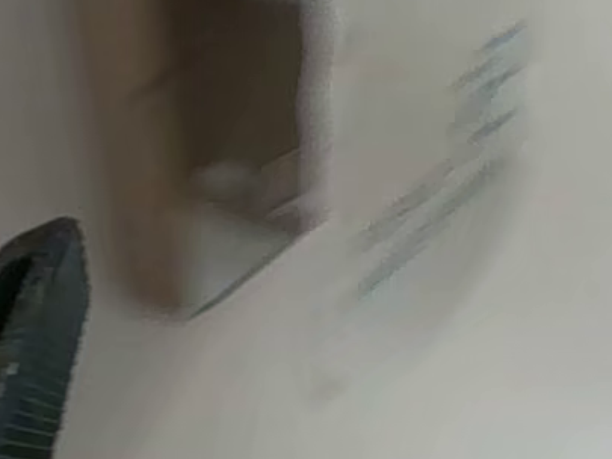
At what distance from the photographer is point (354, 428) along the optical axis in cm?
41.6

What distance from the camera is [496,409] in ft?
1.815

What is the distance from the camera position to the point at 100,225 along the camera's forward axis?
0.808 feet

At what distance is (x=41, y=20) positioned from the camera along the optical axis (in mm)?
216

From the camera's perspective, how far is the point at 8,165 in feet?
0.729

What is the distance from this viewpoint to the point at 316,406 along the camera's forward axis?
38.2 centimetres

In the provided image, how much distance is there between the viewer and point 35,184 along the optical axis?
0.229 metres

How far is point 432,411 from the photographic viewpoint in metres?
0.478

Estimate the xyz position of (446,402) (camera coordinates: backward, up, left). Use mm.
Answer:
(-489, -86, -69)

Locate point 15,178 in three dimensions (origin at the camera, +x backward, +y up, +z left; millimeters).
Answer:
(-224, 11, 66)

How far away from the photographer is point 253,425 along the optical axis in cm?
34.8
